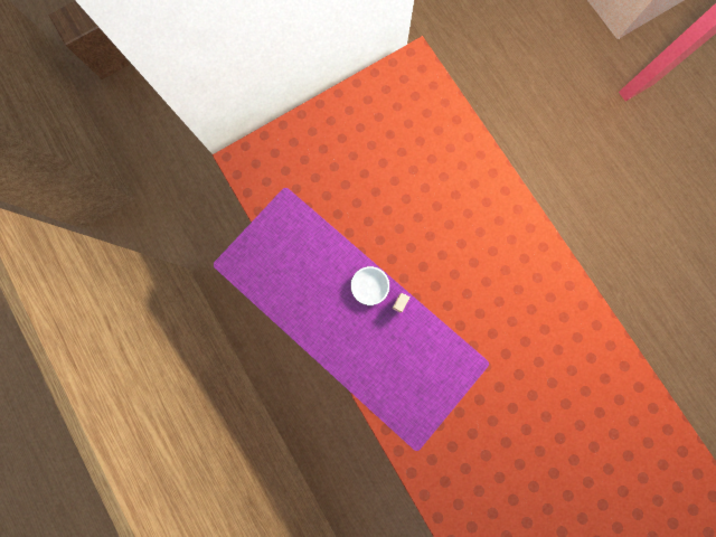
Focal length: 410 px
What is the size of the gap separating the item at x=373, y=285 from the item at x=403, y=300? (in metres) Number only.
0.023
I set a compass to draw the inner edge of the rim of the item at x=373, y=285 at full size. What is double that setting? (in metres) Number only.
0.075
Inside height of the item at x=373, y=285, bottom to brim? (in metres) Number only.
0.021
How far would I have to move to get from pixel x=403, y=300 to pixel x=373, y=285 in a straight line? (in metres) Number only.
0.084
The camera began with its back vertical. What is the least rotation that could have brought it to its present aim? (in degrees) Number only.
82
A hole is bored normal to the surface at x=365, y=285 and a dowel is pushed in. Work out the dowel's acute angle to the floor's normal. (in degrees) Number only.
2
